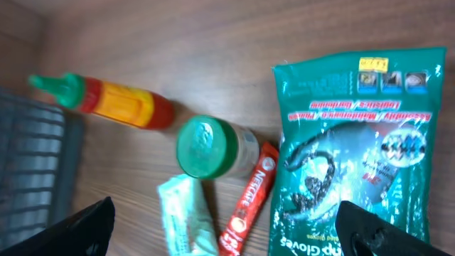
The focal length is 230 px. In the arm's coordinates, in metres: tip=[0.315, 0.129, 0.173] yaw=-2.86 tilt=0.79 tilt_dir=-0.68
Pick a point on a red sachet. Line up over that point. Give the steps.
Red sachet: pixel (249, 199)
Where the gripper would land: (302, 190)
Offset right in the image ~ -0.070 m
Offset up in the image ~ -0.014 m
Image right, in the arm's axes = (cos(yaw), sin(yaw)) = (cos(-2.86), sin(-2.86)) = (-0.961, -0.278)
Image up, in the arm's axes = (-sin(yaw), cos(yaw)) = (0.278, -0.961)
Move = offset right * image right + offset up * image up = -0.070 * (-0.961, -0.278) + (-0.014) * (0.278, -0.961) = (0.063, 0.033) m
New position = tip + move = (0.315, 0.129) + (0.063, 0.033) = (0.378, 0.162) m
Length of the move = sqrt(0.063**2 + 0.033**2) = 0.071 m
Lined up already (within 0.02 m)? 0.071 >= 0.02, so no
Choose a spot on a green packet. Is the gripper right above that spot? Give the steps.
Green packet: pixel (355, 143)
Where the gripper would land: (302, 190)
Offset right in the image ~ 0.047 m
Offset up in the image ~ 0.041 m
Image right, in the arm's axes = (cos(yaw), sin(yaw)) = (cos(-2.86), sin(-2.86)) = (-0.961, -0.278)
Image up, in the arm's axes = (-sin(yaw), cos(yaw)) = (0.278, -0.961)
Move = offset right * image right + offset up * image up = 0.047 * (-0.961, -0.278) + 0.041 * (0.278, -0.961) = (-0.034, -0.052) m
New position = tip + move = (0.315, 0.129) + (-0.034, -0.052) = (0.281, 0.077) m
Length of the move = sqrt((-0.034)**2 + (-0.052)**2) = 0.062 m
Lined up (within 0.02 m)? 0.062 >= 0.02, so no
